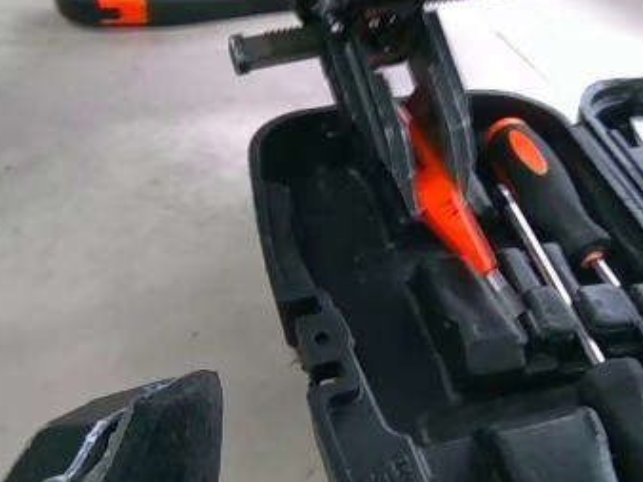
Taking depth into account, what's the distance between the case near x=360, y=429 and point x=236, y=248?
10.7cm
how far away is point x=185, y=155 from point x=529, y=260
15.7cm
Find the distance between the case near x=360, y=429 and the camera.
21.0cm
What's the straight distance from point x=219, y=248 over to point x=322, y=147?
5.8cm
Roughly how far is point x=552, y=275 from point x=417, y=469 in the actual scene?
9.1cm
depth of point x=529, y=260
26.6cm
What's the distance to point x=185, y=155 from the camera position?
33.7cm
